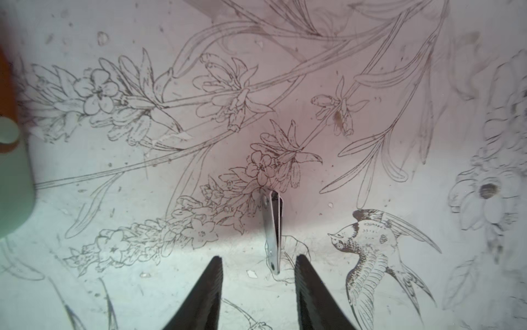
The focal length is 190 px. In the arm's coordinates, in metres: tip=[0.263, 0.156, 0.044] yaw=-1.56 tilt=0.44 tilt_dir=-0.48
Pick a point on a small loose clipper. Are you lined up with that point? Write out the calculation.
Small loose clipper: at (272, 232)
Going straight down, the gripper lands at: (249, 233)
Gap right in the picture ≈ 0.016 m
Gap up in the picture ≈ 0.002 m
Picture right, in the arm's axes = (cos(yaw), sin(yaw)) = (cos(-1.56), sin(-1.56)) = (0.011, -1.000)
Picture up, in the arm's axes = (-sin(yaw), cos(yaw)) = (1.000, 0.011)
Move = gap right · picture right + gap up · picture up = 0.016 · (0.011, -1.000) + 0.002 · (1.000, 0.011) = (0.002, -0.016) m
Goal = tip + move = (0.263, 0.156) + (0.002, -0.016) = (0.265, 0.140) m
Length of the move = √(0.002² + (-0.016)²) = 0.016 m
Lined up (within 0.02 m)? 0.016 < 0.02, so yes
